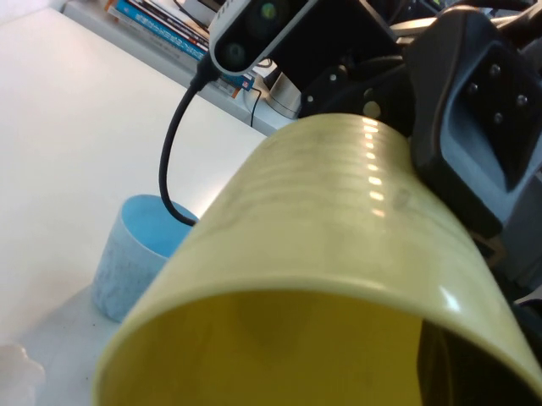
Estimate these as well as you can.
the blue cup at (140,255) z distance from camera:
39.1 cm
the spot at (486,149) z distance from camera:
13.0 cm
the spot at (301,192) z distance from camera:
9.9 cm
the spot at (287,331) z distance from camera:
14.0 cm
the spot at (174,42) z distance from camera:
89.1 cm
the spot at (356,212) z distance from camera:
9.1 cm
